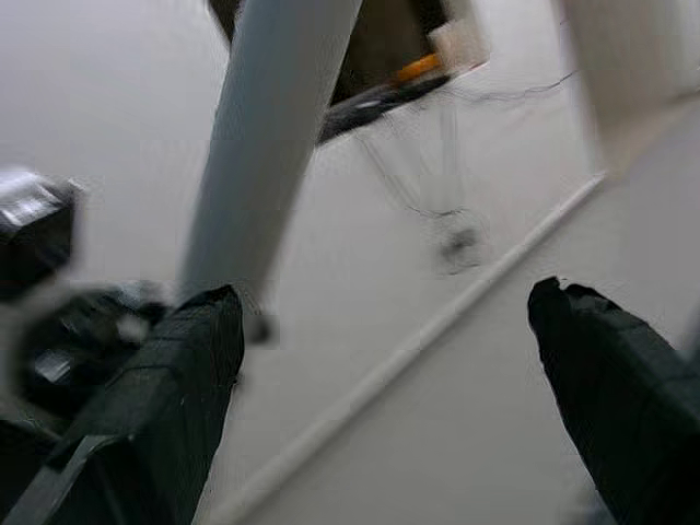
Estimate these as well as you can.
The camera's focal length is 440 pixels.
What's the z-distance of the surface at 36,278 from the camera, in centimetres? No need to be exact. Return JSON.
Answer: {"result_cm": 21}
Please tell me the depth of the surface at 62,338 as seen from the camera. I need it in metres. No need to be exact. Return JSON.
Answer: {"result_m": 0.20}
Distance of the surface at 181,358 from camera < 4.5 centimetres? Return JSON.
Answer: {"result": false}
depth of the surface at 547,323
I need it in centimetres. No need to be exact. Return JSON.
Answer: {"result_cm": 10}
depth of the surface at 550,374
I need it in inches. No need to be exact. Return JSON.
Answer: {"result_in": 4}
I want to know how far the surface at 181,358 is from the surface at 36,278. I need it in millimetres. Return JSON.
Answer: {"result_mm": 184}
